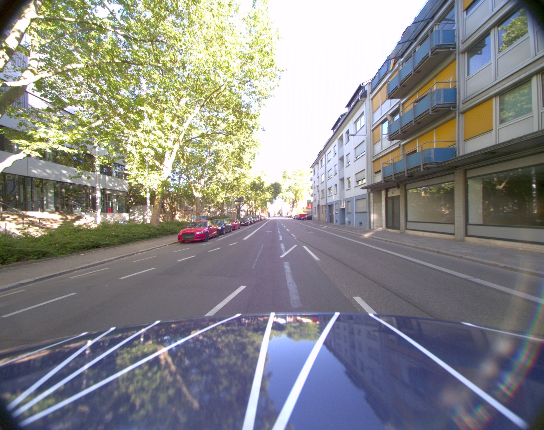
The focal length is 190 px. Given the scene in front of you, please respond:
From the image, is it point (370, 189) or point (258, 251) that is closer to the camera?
point (258, 251)

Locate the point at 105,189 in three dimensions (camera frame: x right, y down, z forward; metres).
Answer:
(-21.35, -3.52, 24.37)

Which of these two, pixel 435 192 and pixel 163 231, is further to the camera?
pixel 163 231

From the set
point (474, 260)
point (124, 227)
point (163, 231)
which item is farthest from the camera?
point (163, 231)

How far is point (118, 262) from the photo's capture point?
8016 mm

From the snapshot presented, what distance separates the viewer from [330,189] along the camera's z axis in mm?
31705

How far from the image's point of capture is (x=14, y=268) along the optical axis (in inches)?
248

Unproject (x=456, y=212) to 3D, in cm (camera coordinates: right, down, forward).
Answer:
(879, -23, 915)

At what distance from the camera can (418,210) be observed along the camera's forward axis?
1276 cm

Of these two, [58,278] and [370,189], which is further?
[370,189]

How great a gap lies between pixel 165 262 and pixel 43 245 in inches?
187

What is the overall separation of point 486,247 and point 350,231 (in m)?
9.79

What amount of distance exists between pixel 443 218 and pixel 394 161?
18.2 feet

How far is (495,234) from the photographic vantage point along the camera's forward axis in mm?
7657

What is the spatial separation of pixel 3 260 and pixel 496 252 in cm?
1726

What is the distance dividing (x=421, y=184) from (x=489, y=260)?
639 centimetres

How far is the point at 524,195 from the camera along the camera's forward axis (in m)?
12.7

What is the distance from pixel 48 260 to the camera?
7.32 m

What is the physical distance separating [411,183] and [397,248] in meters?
5.35

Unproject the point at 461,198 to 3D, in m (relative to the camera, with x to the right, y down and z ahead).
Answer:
(8.80, -0.86, 8.91)

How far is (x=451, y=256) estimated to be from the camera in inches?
279

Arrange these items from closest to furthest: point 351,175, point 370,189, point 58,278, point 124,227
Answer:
point 58,278
point 124,227
point 370,189
point 351,175

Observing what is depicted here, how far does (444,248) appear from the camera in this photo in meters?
8.39
